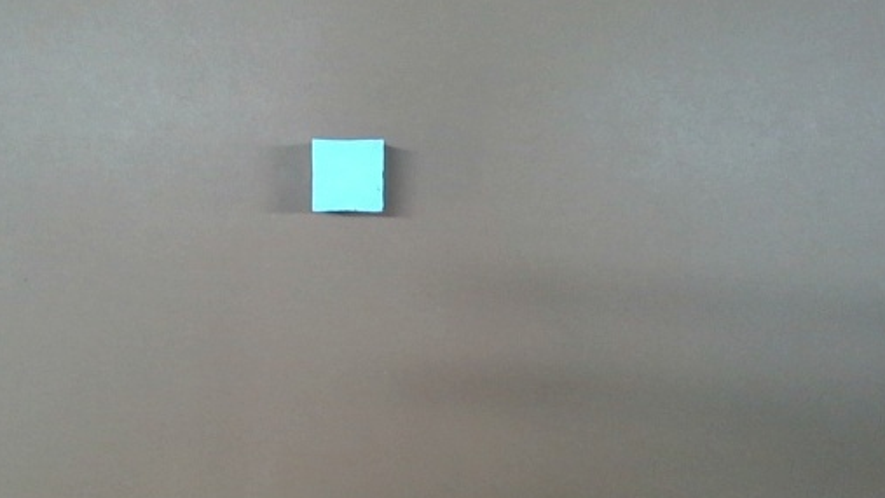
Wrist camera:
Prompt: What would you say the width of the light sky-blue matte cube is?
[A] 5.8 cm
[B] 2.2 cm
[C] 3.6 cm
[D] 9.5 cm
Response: [A]

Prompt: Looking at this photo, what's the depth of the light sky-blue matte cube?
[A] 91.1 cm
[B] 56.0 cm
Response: [B]

